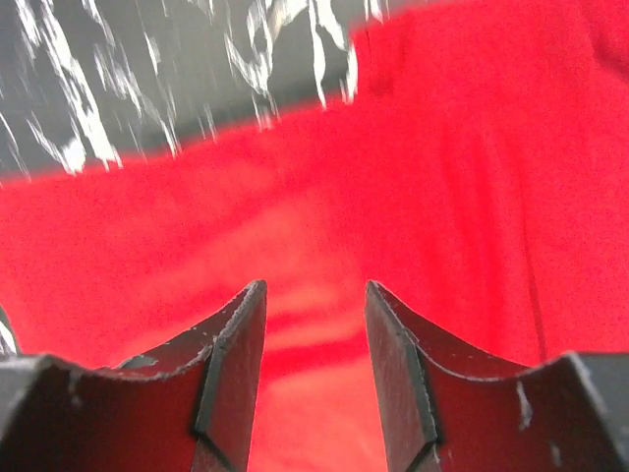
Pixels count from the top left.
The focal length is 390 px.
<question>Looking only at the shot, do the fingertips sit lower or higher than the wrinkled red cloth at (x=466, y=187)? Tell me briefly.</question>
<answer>In the shot, the fingertips appear lower than the wrinkled red cloth at (x=466, y=187).</answer>
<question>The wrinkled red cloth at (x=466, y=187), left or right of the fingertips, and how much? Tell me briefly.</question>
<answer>Probably 10.7 cm right.</answer>
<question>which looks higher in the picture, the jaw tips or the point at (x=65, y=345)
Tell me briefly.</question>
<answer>In the picture, the jaw tips appear higher than the point at (x=65, y=345).</answer>
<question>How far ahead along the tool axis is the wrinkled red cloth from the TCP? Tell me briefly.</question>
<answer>It's 12.2 cm.</answer>
